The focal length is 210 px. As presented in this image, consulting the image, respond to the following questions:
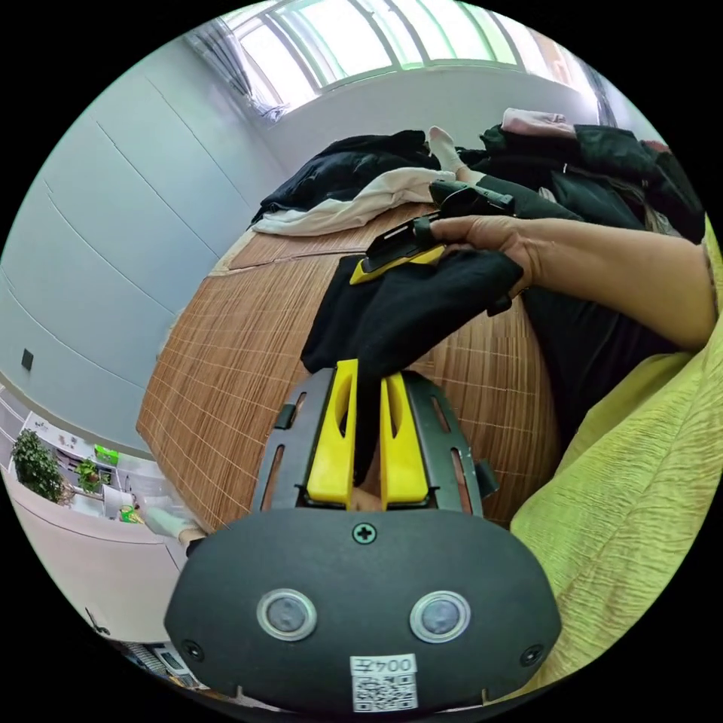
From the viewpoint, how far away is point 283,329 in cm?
55.3

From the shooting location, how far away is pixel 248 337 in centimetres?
59.8

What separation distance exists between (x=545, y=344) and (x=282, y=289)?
0.721m

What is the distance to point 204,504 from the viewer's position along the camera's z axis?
1.314 ft

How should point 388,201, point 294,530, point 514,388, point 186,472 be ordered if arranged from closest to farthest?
point 294,530, point 514,388, point 186,472, point 388,201

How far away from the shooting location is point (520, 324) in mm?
357

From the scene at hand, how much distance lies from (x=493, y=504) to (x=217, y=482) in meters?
0.610

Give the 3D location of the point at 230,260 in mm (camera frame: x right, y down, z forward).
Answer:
(-728, -583, 940)

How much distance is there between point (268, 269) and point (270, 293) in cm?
17.4

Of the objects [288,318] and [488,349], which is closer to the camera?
[488,349]

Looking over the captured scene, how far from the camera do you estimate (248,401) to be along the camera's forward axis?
1.611 feet

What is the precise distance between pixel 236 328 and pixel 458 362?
67.8 centimetres

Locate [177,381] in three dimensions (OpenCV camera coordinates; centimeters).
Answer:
(-76.7, 5.8, 67.2)

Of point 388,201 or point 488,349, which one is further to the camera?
point 388,201

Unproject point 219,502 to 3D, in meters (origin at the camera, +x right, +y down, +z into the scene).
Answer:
(-0.362, 0.338, 0.393)

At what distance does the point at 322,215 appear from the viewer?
65.8 centimetres

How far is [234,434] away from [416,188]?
95.7 centimetres

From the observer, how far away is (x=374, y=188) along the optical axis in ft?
1.947

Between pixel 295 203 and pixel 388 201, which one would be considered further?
pixel 295 203

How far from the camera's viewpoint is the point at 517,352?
0.340 m

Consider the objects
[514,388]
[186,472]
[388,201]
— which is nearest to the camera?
[514,388]

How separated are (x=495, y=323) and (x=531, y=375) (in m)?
0.124

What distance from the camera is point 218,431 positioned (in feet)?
1.593
